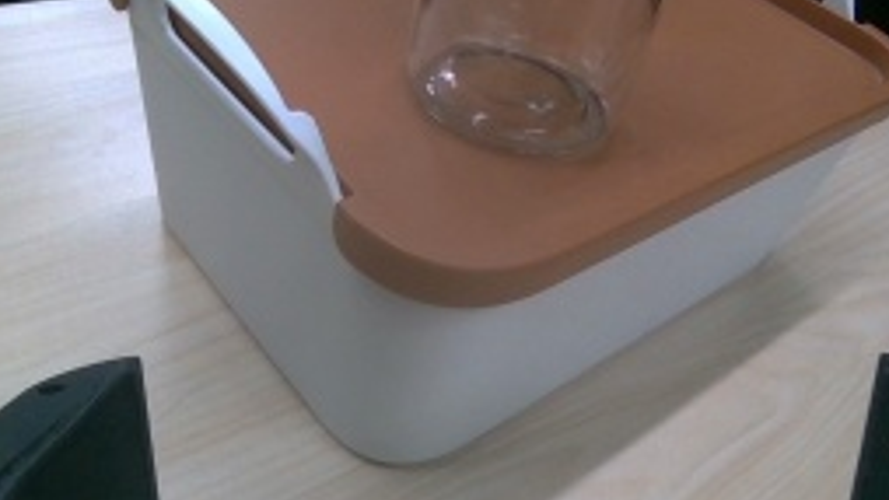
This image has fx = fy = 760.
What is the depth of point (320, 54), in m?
0.227
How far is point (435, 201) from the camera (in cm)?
19.0
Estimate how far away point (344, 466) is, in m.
0.239
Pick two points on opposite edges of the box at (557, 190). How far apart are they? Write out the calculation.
Physical span ≈ 25.2 cm
Opposite edges: (159, 190), (813, 190)
Span in pixels = 813 - 159 = 654 px
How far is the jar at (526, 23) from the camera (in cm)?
21.1
